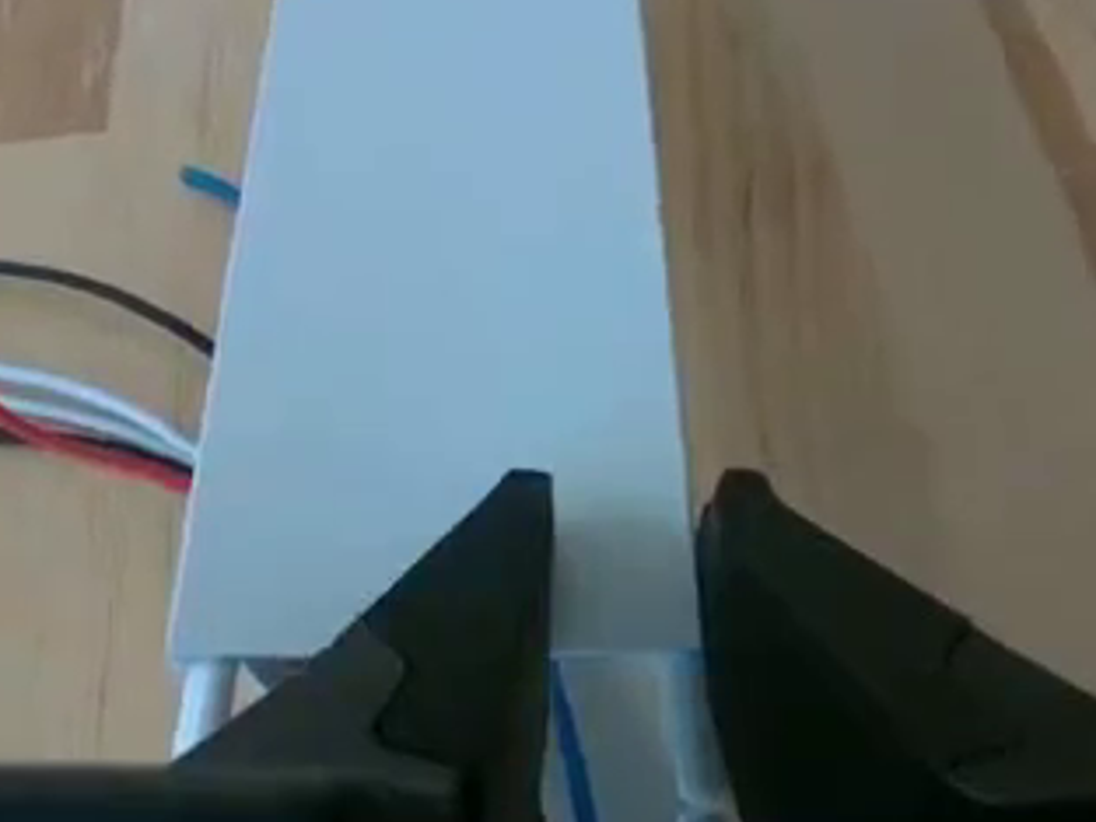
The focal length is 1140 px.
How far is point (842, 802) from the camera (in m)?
0.07
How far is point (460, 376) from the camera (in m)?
0.11
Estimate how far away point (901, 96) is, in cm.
15.7
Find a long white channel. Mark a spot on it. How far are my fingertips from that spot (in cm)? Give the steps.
Where the fingertips would meet: at (615, 533), depth: about 11.0 cm
Long white channel: at (446, 152), depth: about 11.9 cm
Forward = object depth - fingertip depth = 11.9 - 11.0 = 0.9 cm
Right of the fingertips: about -1.7 cm
Down from the fingertips: about -3.8 cm
Straight-line distance = sqrt(forward^2 + right^2 + down^2) = sqrt(0.9^2 + (-1.7)^2 + (-3.8)^2) = 4.3 cm
